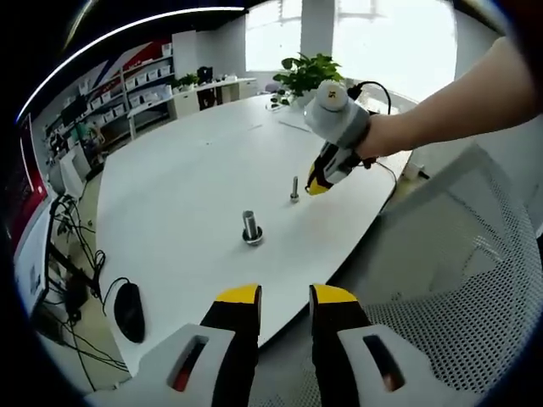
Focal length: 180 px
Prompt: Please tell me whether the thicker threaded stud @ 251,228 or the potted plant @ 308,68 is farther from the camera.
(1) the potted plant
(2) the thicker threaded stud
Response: 1

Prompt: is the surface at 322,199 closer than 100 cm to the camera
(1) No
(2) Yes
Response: 2

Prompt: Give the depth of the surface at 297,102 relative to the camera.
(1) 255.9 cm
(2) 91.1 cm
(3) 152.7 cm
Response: 2

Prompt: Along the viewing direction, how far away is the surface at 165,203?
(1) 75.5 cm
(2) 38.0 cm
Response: 2

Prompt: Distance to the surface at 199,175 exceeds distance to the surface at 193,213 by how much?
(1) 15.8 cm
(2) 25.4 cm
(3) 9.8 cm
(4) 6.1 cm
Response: 3

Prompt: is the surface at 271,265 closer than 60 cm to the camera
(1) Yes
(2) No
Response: 1

